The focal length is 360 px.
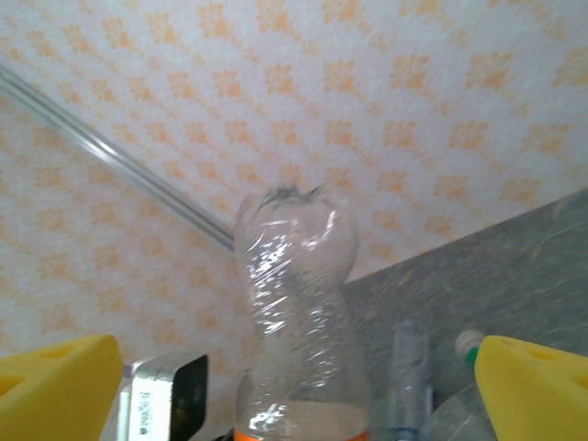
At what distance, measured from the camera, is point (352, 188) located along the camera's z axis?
650 mm

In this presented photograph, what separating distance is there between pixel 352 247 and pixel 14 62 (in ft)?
2.786

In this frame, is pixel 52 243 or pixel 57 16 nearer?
pixel 57 16

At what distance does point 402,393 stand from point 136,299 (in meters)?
0.537

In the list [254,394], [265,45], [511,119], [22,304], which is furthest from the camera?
[22,304]

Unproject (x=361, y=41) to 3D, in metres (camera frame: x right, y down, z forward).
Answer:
(0.083, -0.227, 0.462)

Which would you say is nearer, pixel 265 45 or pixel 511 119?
pixel 511 119

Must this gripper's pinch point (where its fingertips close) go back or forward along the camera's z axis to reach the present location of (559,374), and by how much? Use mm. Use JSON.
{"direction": "back", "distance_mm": 24}

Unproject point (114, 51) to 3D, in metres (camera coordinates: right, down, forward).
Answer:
(-0.314, -0.284, 0.609)

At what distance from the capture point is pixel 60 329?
0.634 m

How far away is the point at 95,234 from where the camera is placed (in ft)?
2.383

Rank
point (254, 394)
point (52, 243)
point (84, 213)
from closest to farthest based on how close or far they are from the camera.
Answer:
point (254, 394), point (52, 243), point (84, 213)

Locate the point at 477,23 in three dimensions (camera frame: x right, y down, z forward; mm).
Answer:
(204, -220, 404)

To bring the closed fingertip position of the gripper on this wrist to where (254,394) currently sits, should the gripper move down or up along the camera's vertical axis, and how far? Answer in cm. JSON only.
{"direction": "down", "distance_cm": 5.0}

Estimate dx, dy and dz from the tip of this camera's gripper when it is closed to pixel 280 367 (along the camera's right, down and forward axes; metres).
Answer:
(-0.009, 0.039, 0.084)

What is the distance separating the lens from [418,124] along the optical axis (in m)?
0.516

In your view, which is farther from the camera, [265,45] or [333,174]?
[333,174]

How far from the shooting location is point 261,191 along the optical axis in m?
0.741

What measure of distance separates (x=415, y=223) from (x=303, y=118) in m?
0.279

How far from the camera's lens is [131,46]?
588 mm

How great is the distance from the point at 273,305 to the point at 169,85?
0.557m

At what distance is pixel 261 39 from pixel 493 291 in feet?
1.592

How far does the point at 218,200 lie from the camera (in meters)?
0.816

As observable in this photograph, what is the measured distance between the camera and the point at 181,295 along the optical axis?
2.565 feet

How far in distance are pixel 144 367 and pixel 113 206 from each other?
0.671 m

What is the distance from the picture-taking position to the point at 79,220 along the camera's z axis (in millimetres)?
719

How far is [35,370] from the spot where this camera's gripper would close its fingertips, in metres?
0.057
